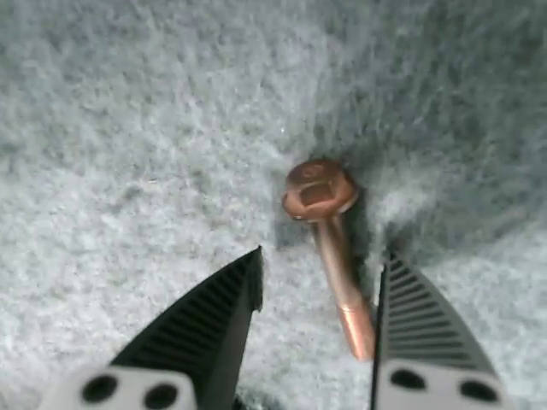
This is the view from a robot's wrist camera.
**From where the camera is, is the point at x=406, y=342 the more distant one compared to the copper bolt at x=320, y=190?**
No

**Estimate depth: the point at x=460, y=254. Measure in m. Number only.**
0.121

**Depth reading at the point at x=62, y=355 in m? Number only.**
0.193

**Estimate the distance from the camera to the point at x=439, y=173. Measure in m. Number only.**
0.109

